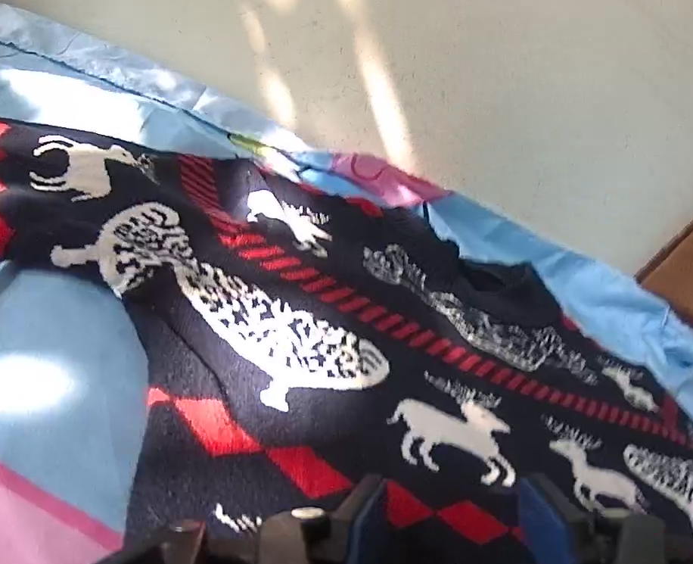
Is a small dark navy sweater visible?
Yep.
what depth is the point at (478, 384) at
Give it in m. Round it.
0.24 m.
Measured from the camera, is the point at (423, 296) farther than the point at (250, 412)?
Yep.
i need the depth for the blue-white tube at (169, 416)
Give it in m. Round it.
Not in view.
